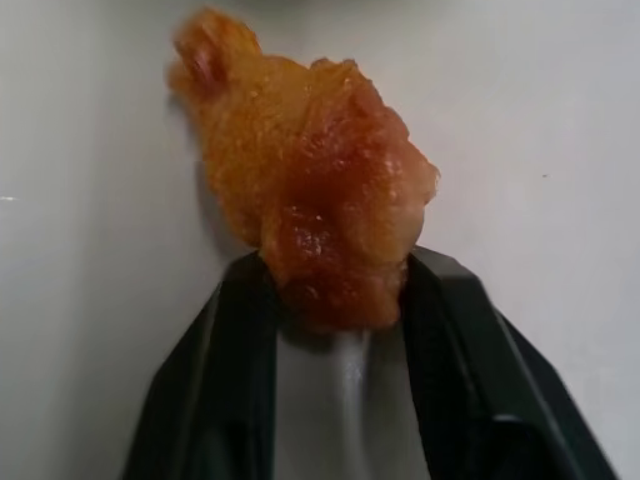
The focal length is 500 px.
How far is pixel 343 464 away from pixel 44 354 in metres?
0.061

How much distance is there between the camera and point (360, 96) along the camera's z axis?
8.2 centimetres

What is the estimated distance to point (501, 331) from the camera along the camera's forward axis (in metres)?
0.068

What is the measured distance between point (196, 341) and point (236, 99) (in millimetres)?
45

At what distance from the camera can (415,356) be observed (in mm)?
79

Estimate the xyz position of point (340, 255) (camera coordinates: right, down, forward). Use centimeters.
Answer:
(0.3, 0.2, 7.9)

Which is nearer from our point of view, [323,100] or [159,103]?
[323,100]

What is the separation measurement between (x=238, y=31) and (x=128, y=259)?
0.052 metres

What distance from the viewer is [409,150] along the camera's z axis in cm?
8.0

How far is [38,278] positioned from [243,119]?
0.054m

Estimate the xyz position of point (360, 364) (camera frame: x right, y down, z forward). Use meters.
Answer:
(0.007, 0.023, 0.092)

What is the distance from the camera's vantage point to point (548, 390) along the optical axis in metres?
0.064

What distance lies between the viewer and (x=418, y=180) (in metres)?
0.079

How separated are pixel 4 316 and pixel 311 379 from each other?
0.203ft

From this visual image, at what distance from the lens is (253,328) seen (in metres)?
0.067

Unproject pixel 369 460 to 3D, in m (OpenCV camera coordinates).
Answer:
(0.009, 0.040, 0.092)

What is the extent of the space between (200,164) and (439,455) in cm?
7.4

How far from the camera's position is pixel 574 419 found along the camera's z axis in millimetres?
61

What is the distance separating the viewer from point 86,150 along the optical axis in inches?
4.25
